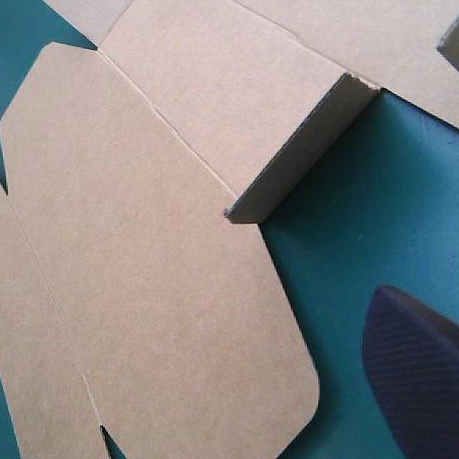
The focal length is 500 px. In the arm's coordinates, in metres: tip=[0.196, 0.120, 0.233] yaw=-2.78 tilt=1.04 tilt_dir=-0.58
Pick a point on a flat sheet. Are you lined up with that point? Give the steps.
Flat sheet: pixel (150, 276)
Spot straight below the gripper: (415, 367)
Offset right in the picture ≈ -0.168 m
Offset up in the picture ≈ 0.066 m
Picture right, in the arm's axes = (cos(yaw), sin(yaw)) = (cos(-2.78), sin(-2.78)) = (-0.935, -0.354)
Picture up, in the arm's axes = (-sin(yaw), cos(yaw)) = (0.354, -0.935)
Move = offset right · picture right + offset up · picture up = -0.168 · (-0.935, -0.354) + 0.066 · (0.354, -0.935) = (0.180, -0.002) m
New position = tip + move = (0.196, 0.120) + (0.180, -0.002) = (0.376, 0.118) m
Distance to move = √(0.180² + (-0.002)²) = 0.180 m
Lined up (within 0.02 m)? 0.180 ≥ 0.02, so no
